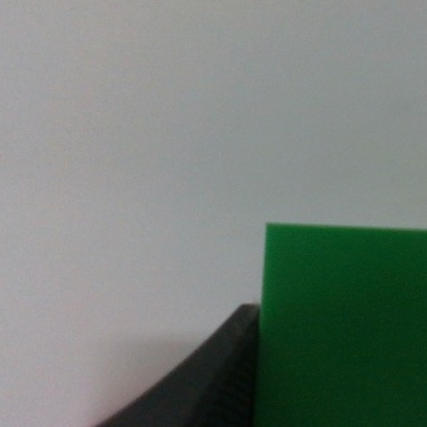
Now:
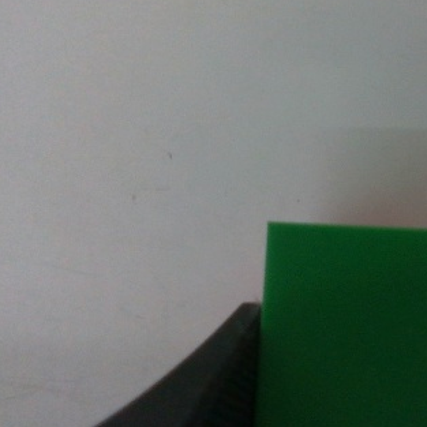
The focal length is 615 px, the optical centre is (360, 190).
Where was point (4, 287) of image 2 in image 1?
out of view
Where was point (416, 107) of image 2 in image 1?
[169, 334]
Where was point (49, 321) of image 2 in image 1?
out of view
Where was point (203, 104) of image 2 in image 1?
[1, 331]
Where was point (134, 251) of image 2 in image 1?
out of view
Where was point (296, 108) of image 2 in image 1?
[73, 335]
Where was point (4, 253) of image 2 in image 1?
out of view
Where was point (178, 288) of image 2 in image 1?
out of view
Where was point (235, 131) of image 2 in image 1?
[23, 354]
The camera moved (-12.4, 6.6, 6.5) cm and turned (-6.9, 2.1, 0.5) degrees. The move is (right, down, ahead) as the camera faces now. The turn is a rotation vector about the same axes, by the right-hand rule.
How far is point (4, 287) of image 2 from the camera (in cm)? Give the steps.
Same point in image 1: out of view, so can't triangulate
Depth by eye: about 22.1 cm
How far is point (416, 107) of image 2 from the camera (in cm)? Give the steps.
Same point in image 1: (169, 334)
Lens distortion: small
Corrected for the turn = (169, 334) rotated by (6.9, -2.1, -0.5) degrees = (149, 261)
Disparity in x = 149 - 416 = -267 px
Pixels from centre = 149 - 360 = -211 px
Depth = (focal length * move right - pixels from centre * move ahead) / disparity = (615 * (-12.4) - (-211) * 6.5) / (-267) = (-7626 - (-1371.5)) / (-267) = -6254.5 / (-267) = 23.4 cm
